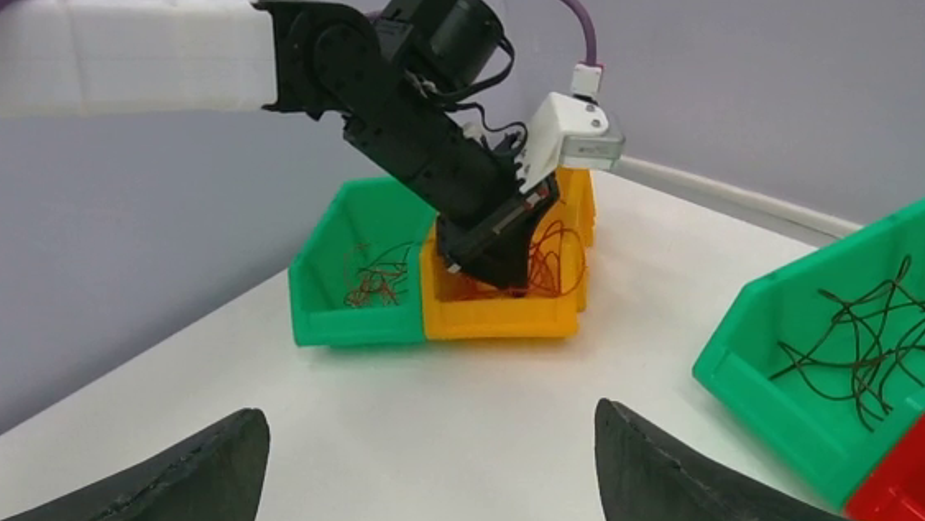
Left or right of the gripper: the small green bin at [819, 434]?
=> Right
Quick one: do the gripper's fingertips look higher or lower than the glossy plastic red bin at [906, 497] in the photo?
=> Higher
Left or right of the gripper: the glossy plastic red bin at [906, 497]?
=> Right
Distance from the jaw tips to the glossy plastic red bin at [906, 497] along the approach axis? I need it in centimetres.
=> 5.3 cm
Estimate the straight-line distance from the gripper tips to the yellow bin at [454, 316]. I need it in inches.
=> 14.0 in
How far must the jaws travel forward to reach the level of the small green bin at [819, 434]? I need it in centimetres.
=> 9.6 cm
